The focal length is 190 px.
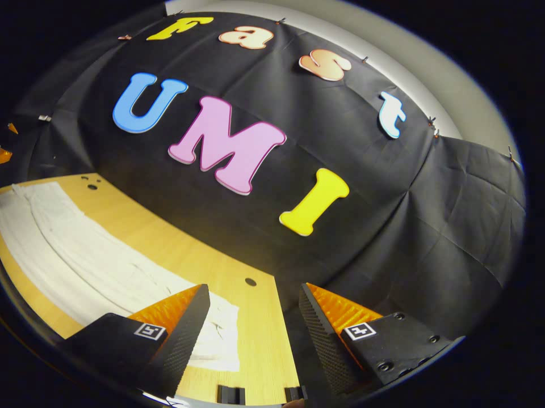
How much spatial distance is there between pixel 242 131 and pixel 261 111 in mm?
114

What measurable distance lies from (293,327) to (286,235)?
56.0 cm

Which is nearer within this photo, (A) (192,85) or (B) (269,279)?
(A) (192,85)

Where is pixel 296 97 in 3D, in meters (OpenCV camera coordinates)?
(0.102, -0.464, 0.589)

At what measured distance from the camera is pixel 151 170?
645mm

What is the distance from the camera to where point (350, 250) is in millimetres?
804

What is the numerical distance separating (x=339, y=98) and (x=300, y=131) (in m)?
0.261

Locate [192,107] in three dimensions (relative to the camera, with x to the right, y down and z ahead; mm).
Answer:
(-299, -432, 565)

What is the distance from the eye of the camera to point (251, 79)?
1.790ft

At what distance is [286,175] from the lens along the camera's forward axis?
2.223 feet

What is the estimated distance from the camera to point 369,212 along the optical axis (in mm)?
753

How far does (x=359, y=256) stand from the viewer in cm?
80.7

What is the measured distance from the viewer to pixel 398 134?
0.686 m

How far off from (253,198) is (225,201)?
0.114 metres

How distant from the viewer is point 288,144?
64.0 cm

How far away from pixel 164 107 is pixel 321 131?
0.637 meters

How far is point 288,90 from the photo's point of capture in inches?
22.64

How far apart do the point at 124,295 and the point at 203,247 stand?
0.480 m

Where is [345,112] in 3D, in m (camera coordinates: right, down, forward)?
(0.310, -0.426, 0.622)
